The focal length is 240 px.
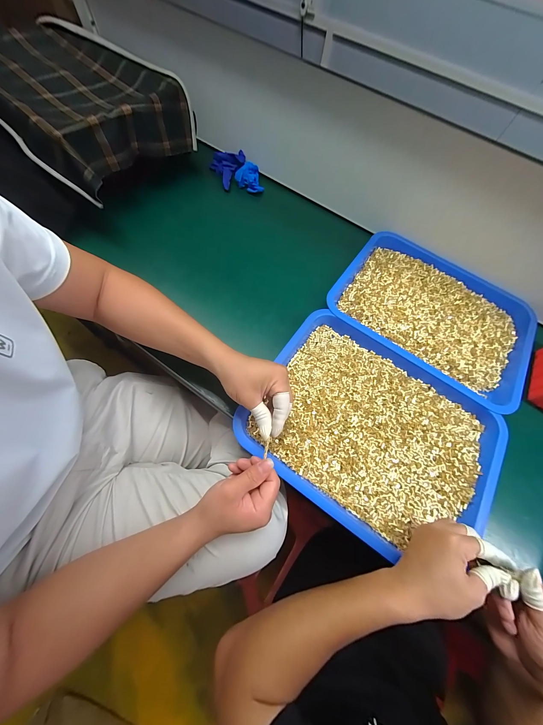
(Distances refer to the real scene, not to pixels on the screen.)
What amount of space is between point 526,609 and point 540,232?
0.71m

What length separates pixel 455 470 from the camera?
0.38 m

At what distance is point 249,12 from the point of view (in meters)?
1.33

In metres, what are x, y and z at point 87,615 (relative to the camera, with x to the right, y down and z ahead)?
(-0.198, 0.273, 0.261)

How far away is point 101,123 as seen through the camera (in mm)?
431

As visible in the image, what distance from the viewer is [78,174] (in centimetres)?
43.0

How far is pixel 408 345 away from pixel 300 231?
1.257 feet

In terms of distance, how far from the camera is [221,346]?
0.34 m

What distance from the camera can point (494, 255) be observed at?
0.63 metres

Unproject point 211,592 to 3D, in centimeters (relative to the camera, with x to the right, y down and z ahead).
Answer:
(-22.1, 84.9, 89.4)

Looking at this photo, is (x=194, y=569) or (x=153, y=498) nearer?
(x=194, y=569)

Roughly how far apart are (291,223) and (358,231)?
0.553 feet

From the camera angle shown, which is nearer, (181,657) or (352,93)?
(352,93)

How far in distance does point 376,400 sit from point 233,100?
74.1cm

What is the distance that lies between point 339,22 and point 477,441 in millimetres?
1985

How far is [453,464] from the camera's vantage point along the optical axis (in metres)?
0.39

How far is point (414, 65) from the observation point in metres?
1.15

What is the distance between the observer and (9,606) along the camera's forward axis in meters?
0.26

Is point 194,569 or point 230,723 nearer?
point 230,723

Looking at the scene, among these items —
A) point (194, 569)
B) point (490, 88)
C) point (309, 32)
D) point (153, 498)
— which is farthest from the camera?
point (309, 32)

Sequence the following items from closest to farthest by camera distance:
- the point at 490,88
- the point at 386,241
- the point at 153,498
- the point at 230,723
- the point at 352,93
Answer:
the point at 230,723, the point at 153,498, the point at 352,93, the point at 386,241, the point at 490,88

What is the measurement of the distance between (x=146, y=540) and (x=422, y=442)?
428 mm

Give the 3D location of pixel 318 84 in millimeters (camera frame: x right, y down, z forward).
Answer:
(86, -507, 441)
